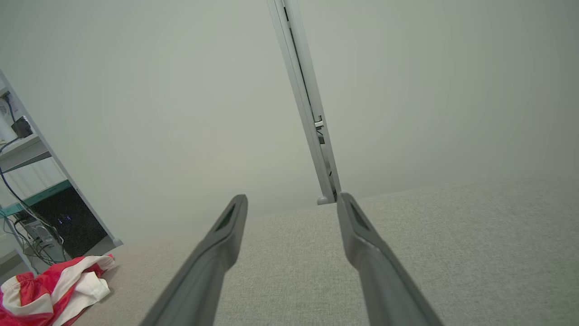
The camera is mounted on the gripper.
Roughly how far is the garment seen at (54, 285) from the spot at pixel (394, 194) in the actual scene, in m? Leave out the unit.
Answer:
0.613
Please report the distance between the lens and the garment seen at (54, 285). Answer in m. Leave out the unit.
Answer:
0.359
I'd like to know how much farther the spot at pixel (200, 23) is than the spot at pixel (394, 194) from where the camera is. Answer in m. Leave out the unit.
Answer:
0.190
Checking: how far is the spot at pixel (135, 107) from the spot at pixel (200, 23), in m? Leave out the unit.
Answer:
0.351
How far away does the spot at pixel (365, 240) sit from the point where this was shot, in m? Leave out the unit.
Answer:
0.080
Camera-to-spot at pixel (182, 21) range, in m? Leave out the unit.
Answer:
0.606
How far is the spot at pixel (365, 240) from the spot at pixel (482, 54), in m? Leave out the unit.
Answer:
0.696
